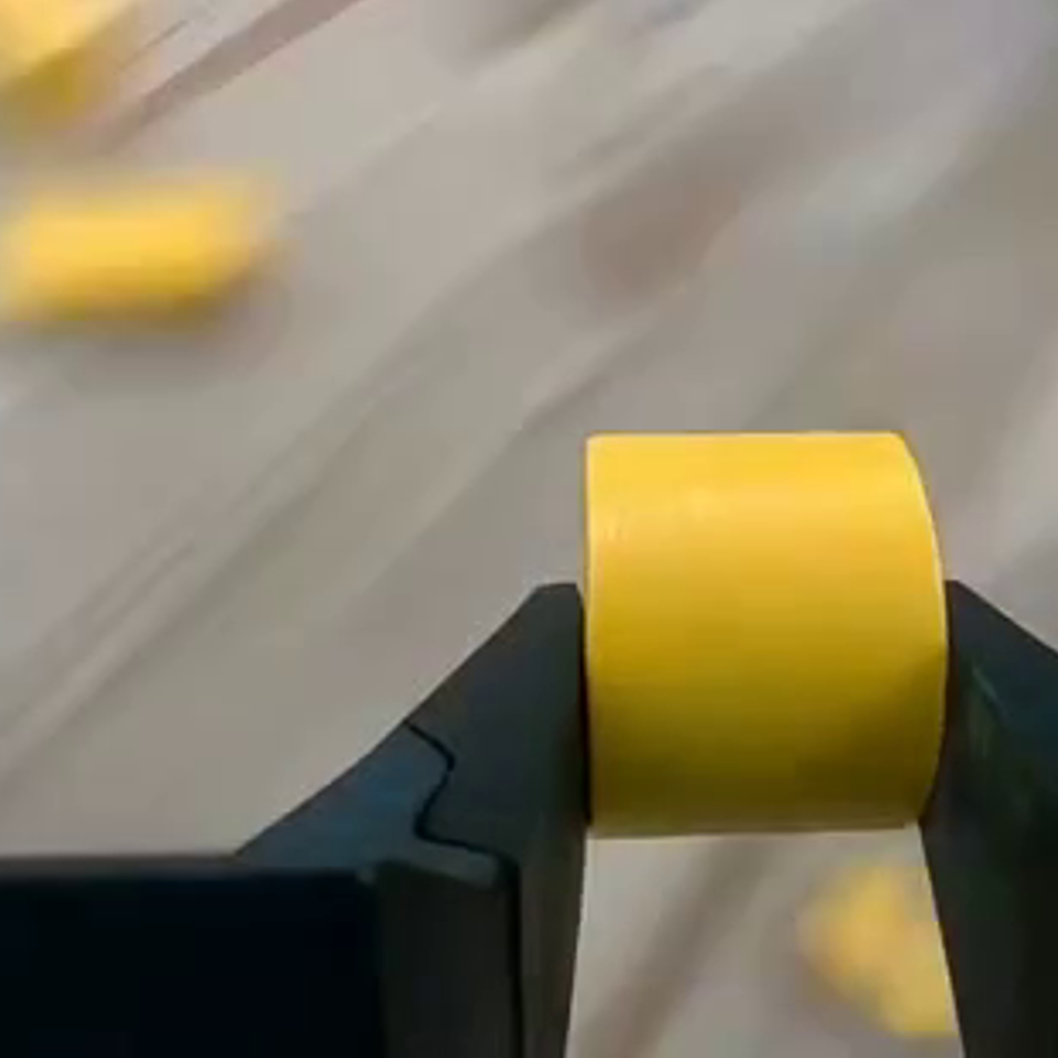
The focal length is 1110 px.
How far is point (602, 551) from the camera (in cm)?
9.2
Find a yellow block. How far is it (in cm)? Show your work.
Position in the image: (762, 568)
Opposite edges: (764, 438), (764, 827)
Span in the image = 827 - 438 = 389 px
Actual span ≈ 3.3 cm
Depth = focal length · actual span / span in the image = 1110 · 3.3 / 389 = 9.4 cm
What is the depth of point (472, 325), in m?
0.310
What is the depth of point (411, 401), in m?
0.295
